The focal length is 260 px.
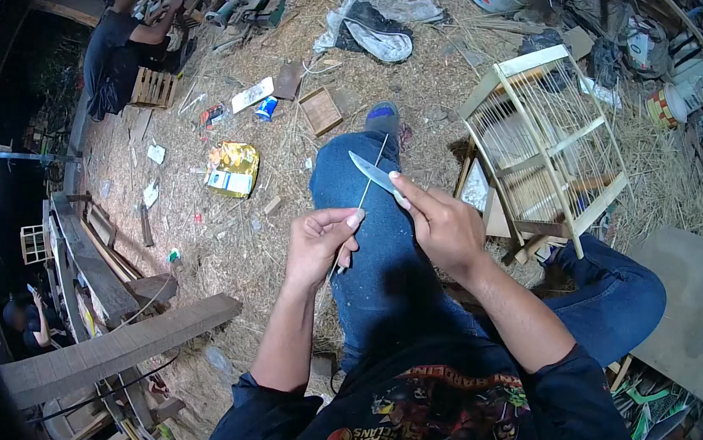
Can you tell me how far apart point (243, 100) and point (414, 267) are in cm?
100.5

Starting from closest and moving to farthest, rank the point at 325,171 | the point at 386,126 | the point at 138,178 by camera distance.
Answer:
the point at 325,171, the point at 386,126, the point at 138,178

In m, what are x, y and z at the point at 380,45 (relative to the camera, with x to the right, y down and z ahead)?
(0.091, -0.612, 0.768)

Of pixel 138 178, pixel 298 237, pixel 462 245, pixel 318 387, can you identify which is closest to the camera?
pixel 462 245

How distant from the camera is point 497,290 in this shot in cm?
28.3

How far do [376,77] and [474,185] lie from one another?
1.740 feet

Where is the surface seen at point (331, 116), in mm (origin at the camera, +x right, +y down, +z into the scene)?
(-73, -365, 873)

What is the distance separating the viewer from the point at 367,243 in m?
0.363

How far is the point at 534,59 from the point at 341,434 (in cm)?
60.3

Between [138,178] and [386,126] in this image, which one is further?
[138,178]

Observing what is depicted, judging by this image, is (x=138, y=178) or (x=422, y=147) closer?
(x=422, y=147)

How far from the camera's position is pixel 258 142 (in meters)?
0.972

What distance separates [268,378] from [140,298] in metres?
0.906

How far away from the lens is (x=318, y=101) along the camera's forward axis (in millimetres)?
878

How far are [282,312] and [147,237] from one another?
1.359 m

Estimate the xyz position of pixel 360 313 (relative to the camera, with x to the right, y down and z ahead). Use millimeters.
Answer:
(13, 155, 412)

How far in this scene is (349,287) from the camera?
39.6 cm

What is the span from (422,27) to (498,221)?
0.726 metres

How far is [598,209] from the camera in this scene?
297 millimetres

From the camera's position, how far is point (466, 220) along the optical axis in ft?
0.971

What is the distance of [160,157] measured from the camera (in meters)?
1.152

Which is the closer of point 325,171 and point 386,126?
point 325,171

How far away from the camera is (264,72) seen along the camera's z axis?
92.9 centimetres
